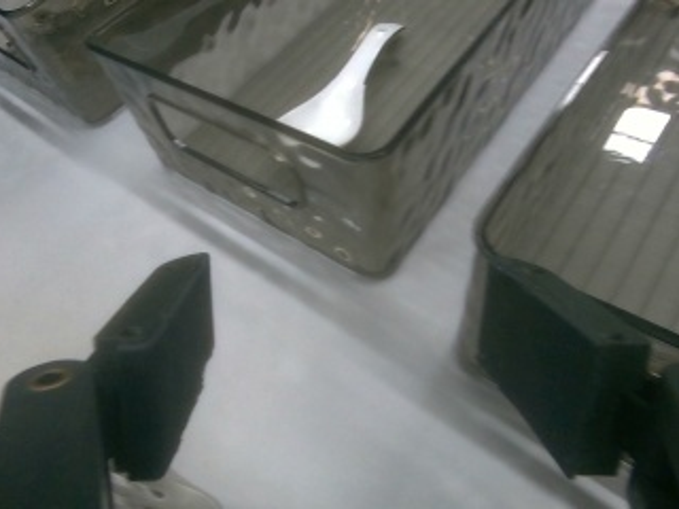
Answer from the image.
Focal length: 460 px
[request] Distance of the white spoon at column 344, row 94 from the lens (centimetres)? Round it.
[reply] Roughly 25 cm from the viewpoint.
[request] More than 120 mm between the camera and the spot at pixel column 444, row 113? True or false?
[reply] True.
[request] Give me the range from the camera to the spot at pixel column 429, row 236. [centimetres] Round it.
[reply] About 21 cm from the camera.
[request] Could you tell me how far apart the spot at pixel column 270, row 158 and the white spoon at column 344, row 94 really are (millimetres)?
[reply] Roughly 86 mm.
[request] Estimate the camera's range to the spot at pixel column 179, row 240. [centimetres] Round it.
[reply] It's roughly 22 cm from the lens.
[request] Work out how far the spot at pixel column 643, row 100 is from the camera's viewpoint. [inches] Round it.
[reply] Somewhere near 9 in.
